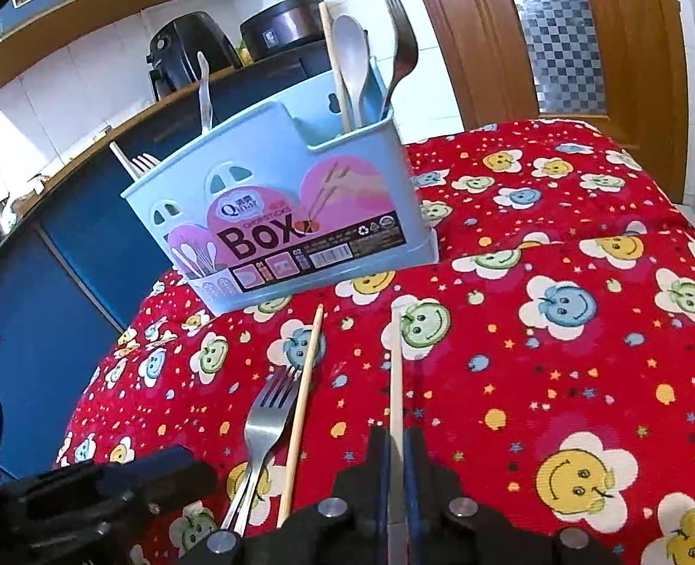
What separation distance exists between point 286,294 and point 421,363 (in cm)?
12.2

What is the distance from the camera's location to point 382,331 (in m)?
0.194

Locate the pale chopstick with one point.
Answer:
[395, 385]

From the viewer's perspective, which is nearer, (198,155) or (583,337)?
(583,337)

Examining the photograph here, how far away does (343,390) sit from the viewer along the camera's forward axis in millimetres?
179

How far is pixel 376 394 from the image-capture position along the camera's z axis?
167mm

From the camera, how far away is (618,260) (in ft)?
0.510

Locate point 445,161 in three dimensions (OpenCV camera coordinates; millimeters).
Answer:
(99, -130, 357)

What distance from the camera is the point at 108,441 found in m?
0.235

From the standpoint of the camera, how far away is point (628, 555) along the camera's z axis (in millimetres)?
63

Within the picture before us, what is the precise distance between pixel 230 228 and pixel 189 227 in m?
0.033

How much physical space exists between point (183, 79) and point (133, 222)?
0.538 m

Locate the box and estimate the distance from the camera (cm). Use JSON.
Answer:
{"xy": [286, 214], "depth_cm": 21.3}

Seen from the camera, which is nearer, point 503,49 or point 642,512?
point 642,512

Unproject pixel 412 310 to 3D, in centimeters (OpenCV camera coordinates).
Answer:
(3.5, 1.5, 19.1)

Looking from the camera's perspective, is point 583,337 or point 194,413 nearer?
point 583,337

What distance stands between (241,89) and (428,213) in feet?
2.513

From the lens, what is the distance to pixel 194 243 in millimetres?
237

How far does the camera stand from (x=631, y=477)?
0.270 ft
